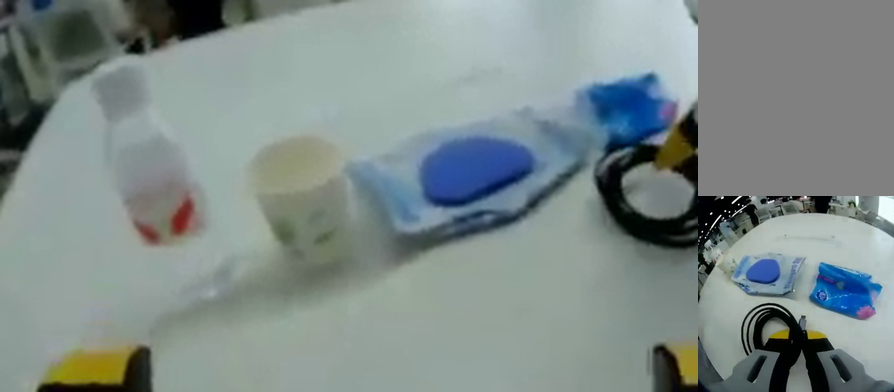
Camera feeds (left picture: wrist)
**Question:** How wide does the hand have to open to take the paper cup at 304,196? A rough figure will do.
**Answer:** 6 cm

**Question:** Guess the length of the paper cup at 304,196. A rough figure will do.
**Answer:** 9 cm

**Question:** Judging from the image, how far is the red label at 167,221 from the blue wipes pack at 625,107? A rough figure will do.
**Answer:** 45 cm

